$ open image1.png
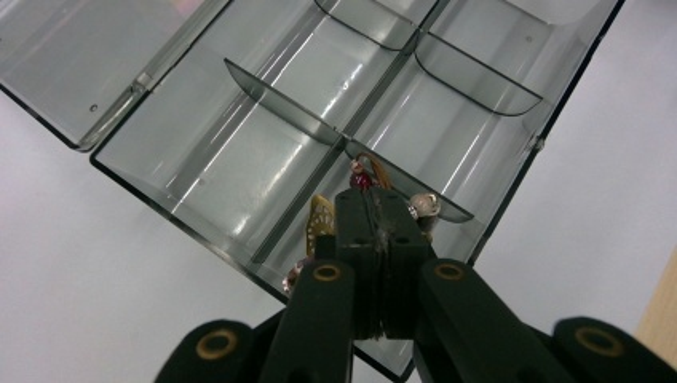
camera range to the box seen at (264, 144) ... 16 centimeters.
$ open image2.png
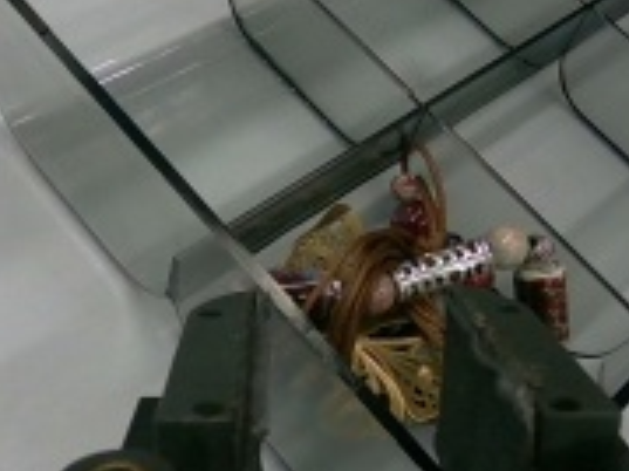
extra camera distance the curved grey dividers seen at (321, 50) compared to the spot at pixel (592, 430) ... 10 centimeters.
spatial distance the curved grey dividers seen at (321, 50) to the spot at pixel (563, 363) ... 11 centimeters.
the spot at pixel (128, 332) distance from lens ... 14 centimeters.
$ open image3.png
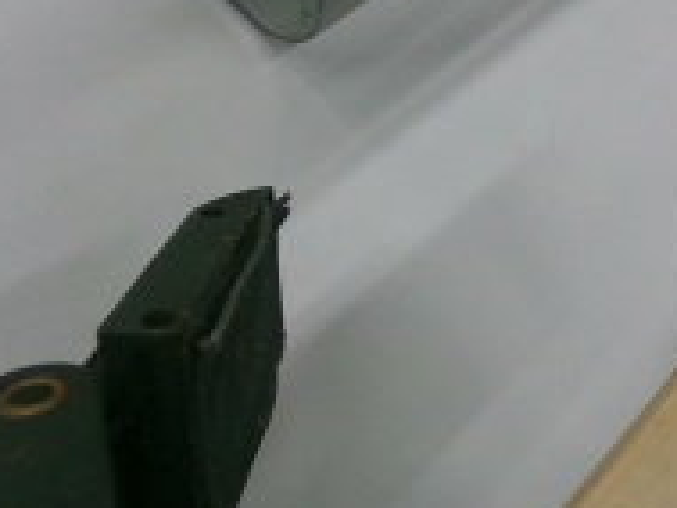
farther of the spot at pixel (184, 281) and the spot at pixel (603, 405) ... The spot at pixel (603, 405).
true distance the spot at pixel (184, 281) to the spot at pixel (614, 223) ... 10 centimeters.
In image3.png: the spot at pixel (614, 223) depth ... 14 centimeters.
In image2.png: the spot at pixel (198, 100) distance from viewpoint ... 17 centimeters.
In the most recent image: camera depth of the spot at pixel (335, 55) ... 15 centimeters.
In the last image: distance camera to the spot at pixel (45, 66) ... 14 centimeters.
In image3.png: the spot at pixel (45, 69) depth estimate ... 14 centimeters.
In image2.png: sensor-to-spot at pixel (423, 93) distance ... 19 centimeters.
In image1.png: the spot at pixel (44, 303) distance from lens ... 14 centimeters.
